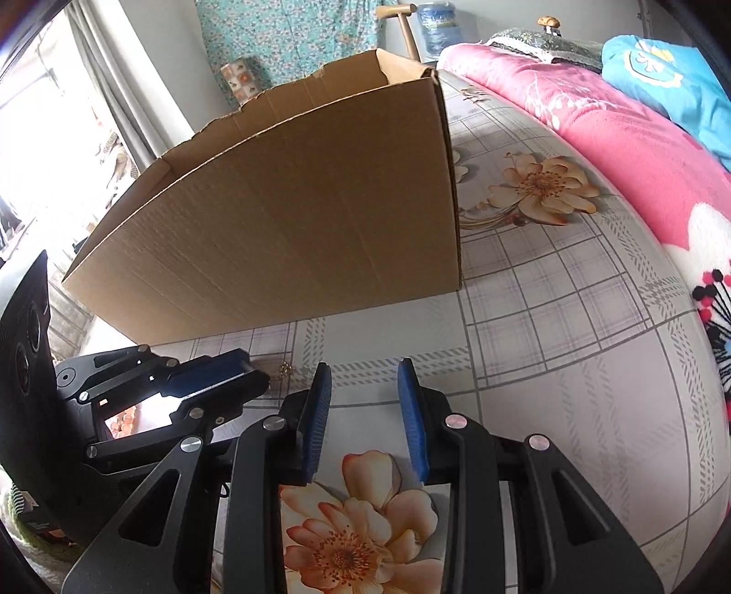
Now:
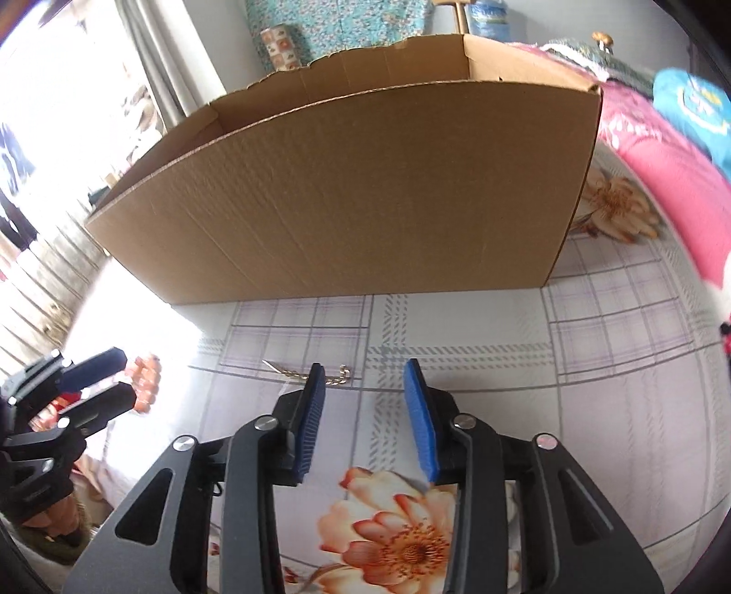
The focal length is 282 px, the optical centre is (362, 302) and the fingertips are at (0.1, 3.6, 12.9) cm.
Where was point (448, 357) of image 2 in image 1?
[360, 372]
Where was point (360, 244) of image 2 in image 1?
[262, 279]
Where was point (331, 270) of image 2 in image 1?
[253, 305]
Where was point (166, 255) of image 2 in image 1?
[128, 305]
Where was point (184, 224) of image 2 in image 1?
[132, 280]
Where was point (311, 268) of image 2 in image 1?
[237, 305]
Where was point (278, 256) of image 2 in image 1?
[207, 298]
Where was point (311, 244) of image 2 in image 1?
[225, 285]
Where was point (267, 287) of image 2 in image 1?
[213, 325]
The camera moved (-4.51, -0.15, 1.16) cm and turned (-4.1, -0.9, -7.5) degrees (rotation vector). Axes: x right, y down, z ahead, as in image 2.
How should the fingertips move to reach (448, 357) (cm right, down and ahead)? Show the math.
Same point in image 1: (360, 372)
Lens distortion: small
Without the rotation = (360, 372) rotated by (4.1, 0.9, 7.5) degrees = (357, 350)
Disparity in x = 357 - 448 = -91 px
Pixels from centre = 357 - 362 = -5 px
Depth = (focal length * move right - pixels from centre * move ahead) / disparity = (282 * (-4.51) - (-5) * 1.16) / (-91) = (-1271.82 - (-5.8)) / (-91) = -1266.02 / (-91) = 13.9 cm
Right of the camera ~ 4.4 cm
Down from the camera ~ 2.8 cm
From the fingertips = (right, down, depth) - fingertips = (4.4, 2.8, 13.9) - (0.1, 3.6, 12.9) = (4.3, -0.8, 1.0) cm
Between the fingers? maybe
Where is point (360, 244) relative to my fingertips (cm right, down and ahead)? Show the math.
Same point in image 1: (262, 279)
Lens distortion: small
Without the rotation = (262, 279) rotated by (4.1, 0.9, 7.5) degrees = (271, 246)
Disparity in x = 271 - 360 = -89 px
Pixels from centre = 271 - 362 = -91 px
Depth = (focal length * move right - pixels from centre * move ahead) / disparity = (282 * (-4.51) - (-91) * 1.16) / (-89) = (-1271.82 - (-105.56)) / (-89) = -1166.26 / (-89) = 13.1 cm
Right of the camera = (x - centre x) * depth / focal length = (360 - 362) * 13.1 / 282 = -0.1 cm
Down from the camera = (y - centre y) * depth / focal length = (244 - 302) * 13.1 / 282 = -2.7 cm
From the fingertips = (right, down, depth) - fingertips = (-0.1, -2.7, 13.1) - (0.1, 3.6, 12.9) = (-0.2, -6.3, 0.2) cm
Between the fingers? no
